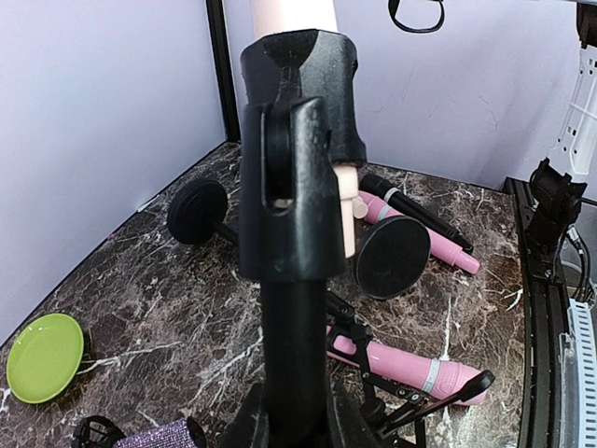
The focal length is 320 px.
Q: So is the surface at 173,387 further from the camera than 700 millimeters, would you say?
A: no
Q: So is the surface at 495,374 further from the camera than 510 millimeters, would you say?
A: no
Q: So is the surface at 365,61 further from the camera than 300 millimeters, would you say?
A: yes
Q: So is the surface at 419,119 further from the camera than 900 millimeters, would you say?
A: no
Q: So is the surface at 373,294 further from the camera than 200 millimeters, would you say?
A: yes
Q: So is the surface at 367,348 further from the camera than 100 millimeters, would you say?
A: yes
